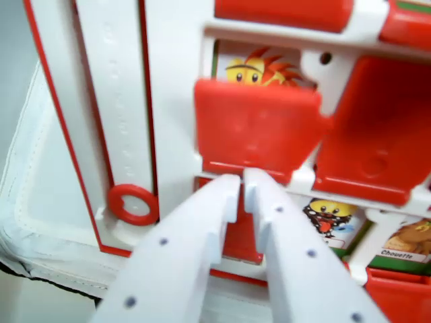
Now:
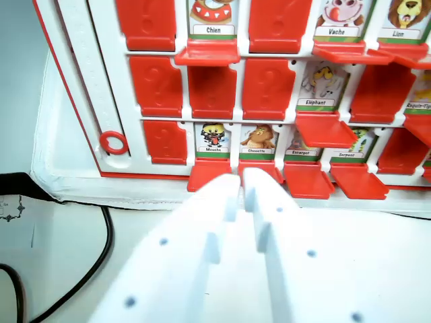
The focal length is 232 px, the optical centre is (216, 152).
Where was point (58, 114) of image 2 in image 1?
[50, 128]
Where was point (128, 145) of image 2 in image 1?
[160, 213]
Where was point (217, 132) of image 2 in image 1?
[337, 215]
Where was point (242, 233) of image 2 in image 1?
out of view
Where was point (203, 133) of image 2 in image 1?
[306, 211]
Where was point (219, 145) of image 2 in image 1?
[331, 234]
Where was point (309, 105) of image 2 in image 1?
out of view
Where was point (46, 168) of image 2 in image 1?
[16, 215]
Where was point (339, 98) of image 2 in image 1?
out of view
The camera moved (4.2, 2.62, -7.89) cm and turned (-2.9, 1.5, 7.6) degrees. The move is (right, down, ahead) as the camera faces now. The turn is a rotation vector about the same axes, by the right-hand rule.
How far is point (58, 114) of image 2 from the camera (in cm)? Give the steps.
Same point in image 1: (50, 128)
Lens distortion: small
Without the rotation = (50, 128) rotated by (2.9, -1.5, -7.6) degrees = (37, 139)
Disparity in y = 139 - 114 = 25 px
Pixels from centre = 139 - 152 = -13 px
Depth = (focal length * move down - pixels from centre * move ahead) / disparity = (232 * 2.62 - (-13) * (-7.89)) / 25 = (607.84 - 102.57) / 25 = 505.27 / 25 = 20.2 cm
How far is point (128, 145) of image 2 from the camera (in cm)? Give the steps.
Same point in image 1: (160, 213)
Lens distortion: small
Without the rotation = (160, 213) rotated by (2.9, -1.5, -7.6) degrees = (162, 208)
Disparity in y = 208 - 145 = 63 px
Pixels from centre = 208 - 152 = 56 px
Depth = (focal length * move down - pixels from centre * move ahead) / disparity = (232 * 2.62 - 56 * (-7.89)) / 63 = (607.84 - (-441.84)) / 63 = 1049.68 / 63 = 16.7 cm
